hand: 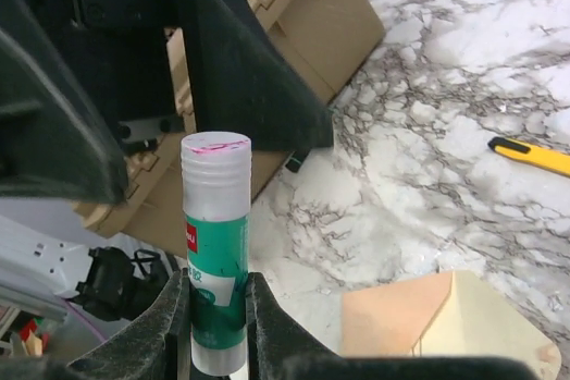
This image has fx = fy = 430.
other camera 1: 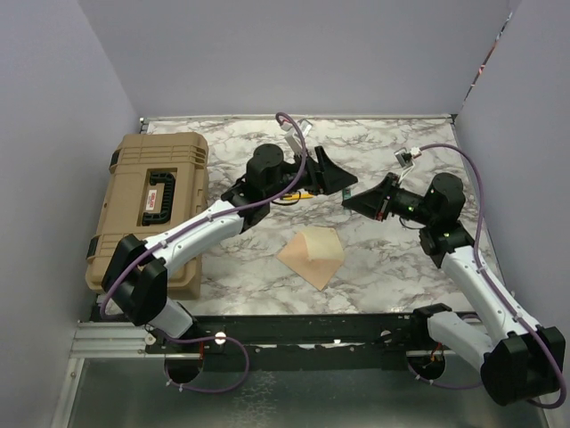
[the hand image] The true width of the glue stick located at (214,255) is 2 centimeters.
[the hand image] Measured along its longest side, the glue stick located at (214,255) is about 8 centimeters.
